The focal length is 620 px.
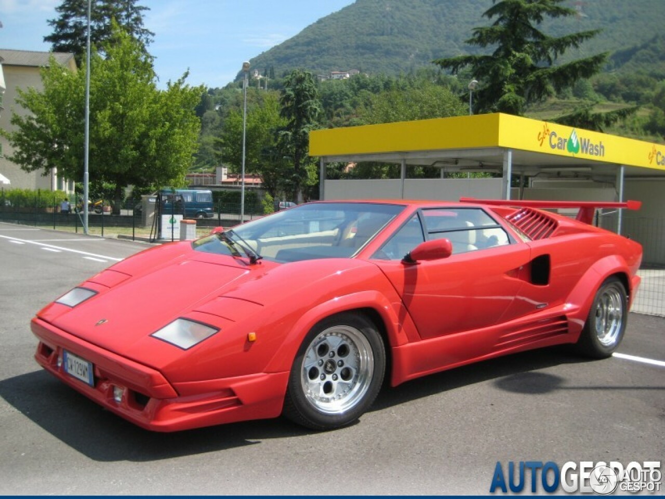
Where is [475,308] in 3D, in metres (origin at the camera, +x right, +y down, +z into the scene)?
(1.04, 0.43, 4.54)

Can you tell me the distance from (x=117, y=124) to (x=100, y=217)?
5.41 m

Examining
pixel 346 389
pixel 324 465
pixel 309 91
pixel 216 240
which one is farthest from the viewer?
pixel 309 91

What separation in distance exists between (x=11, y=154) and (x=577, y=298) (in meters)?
57.9

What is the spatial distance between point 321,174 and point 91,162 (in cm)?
1988

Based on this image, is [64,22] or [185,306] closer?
[185,306]

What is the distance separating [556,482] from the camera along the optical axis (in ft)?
10.7

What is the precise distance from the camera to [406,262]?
421cm

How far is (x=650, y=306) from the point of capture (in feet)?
30.8

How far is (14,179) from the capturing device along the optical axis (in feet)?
179

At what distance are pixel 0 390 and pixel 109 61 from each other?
35.1 meters

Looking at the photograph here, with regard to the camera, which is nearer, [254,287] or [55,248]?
[254,287]

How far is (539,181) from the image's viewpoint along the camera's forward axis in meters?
26.9

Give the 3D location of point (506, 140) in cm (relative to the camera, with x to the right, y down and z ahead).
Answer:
(408, -255, 1461)

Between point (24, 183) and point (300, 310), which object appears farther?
point (24, 183)

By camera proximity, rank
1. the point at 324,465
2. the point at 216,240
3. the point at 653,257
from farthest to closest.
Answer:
the point at 653,257, the point at 216,240, the point at 324,465

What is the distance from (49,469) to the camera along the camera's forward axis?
124 inches

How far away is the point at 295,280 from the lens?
3.74 metres

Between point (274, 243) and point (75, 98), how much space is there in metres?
33.7

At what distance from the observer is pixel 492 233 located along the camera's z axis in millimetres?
4984

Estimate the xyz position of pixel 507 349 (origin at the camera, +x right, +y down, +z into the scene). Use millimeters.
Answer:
(1357, 772, 4848)

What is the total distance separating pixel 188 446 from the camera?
348 cm

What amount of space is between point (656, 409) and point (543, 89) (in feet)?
118
